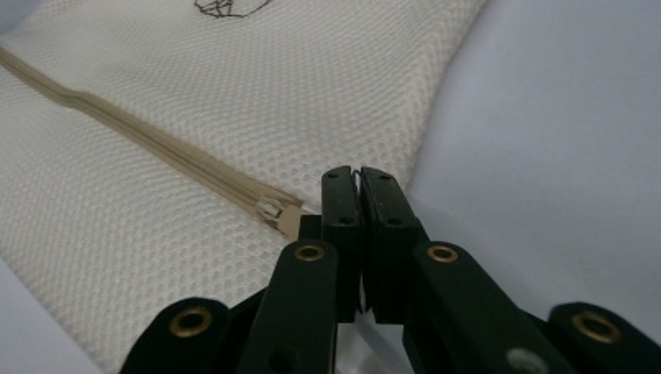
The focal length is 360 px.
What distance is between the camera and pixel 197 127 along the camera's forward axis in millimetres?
166

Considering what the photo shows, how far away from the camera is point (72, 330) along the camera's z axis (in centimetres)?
12.4

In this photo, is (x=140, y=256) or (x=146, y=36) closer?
(x=140, y=256)

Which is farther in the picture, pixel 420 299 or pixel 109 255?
pixel 109 255

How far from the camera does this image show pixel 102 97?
0.198m

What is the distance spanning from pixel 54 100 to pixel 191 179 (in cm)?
13.4

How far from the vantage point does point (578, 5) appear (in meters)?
0.153

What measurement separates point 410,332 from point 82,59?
259mm

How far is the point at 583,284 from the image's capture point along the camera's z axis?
4.09 inches

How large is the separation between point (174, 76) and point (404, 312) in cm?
17.7

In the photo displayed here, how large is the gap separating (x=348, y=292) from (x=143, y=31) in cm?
22.6

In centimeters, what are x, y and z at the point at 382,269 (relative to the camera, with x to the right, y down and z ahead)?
(1.1, 1.8, 7.7)

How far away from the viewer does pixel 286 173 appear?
0.430 feet

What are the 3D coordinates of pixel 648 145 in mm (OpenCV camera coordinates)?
(105, -14, 119)

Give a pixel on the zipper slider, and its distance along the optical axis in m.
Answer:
(269,209), 0.124 m

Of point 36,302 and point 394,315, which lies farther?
point 36,302

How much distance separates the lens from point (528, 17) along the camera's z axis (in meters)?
0.155

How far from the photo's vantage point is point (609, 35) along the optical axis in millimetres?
143
